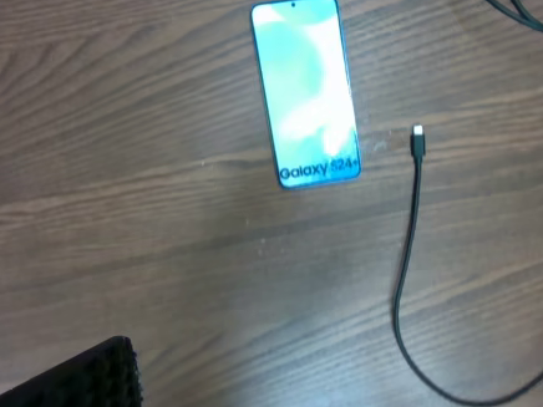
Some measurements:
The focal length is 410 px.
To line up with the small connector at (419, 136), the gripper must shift right.
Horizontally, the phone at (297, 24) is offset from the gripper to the left.
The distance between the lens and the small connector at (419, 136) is 36.6 centimeters.
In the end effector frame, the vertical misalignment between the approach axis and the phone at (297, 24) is 6.8 centimeters up.
